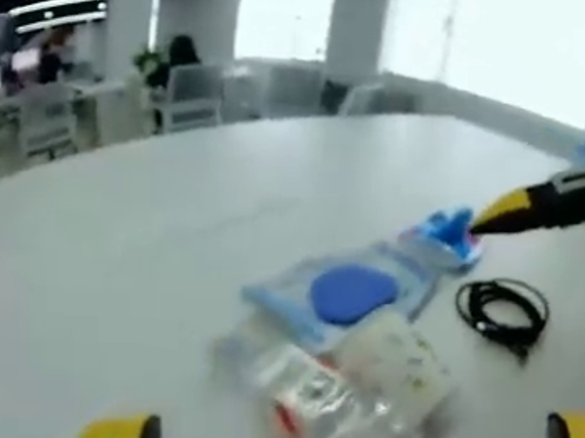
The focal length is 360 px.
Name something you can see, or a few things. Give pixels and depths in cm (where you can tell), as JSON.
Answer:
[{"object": "coiled black cable", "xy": [505, 311]}, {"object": "white printed card", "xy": [393, 361], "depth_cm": 22.6}, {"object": "white table", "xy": [102, 261], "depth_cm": 41.3}]

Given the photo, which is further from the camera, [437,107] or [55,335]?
[437,107]

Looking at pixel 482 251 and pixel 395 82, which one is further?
pixel 395 82

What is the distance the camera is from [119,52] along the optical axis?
15.199 feet

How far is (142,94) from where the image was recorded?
2.717 meters

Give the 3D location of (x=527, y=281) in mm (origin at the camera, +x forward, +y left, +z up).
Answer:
(417, -330, -81)

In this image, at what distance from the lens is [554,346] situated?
297mm

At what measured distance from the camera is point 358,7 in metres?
2.819

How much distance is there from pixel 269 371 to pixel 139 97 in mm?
3070

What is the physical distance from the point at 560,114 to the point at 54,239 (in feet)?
8.483

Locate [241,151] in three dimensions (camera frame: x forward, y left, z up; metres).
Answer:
(0.861, 0.128, 0.167)

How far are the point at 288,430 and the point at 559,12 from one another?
270.5 centimetres

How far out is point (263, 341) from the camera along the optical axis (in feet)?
1.018

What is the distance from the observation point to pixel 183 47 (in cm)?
271.4

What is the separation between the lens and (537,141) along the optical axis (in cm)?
195.4

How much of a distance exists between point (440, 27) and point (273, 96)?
1.408 m

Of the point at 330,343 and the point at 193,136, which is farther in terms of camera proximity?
the point at 193,136

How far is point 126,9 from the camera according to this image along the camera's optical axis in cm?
437.3
